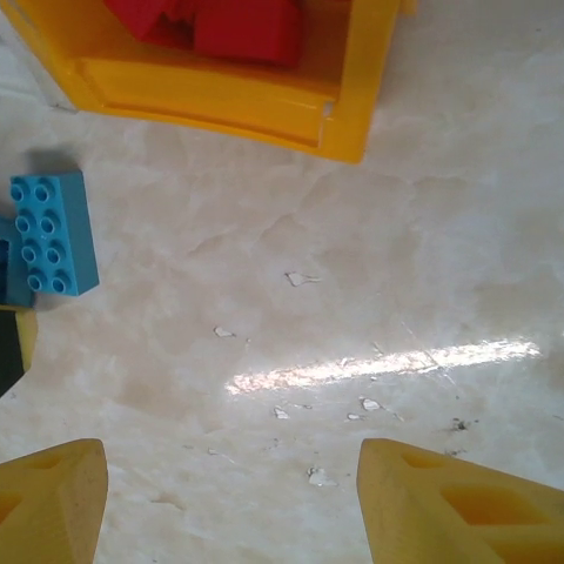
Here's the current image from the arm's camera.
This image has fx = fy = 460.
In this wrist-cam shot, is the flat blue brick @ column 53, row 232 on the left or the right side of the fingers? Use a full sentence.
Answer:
The lateral correction needed for the flat blue brick @ column 53, row 232 is to the left.
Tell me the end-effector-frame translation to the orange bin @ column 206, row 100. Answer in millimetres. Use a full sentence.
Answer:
To land the fingertips on the orange bin @ column 206, row 100, translate the gripper 8 mm to the left, 61 mm up and 108 mm forward.
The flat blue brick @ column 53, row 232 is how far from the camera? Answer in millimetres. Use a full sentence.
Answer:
Looking through the camera, the flat blue brick @ column 53, row 232 is about 232 mm away.
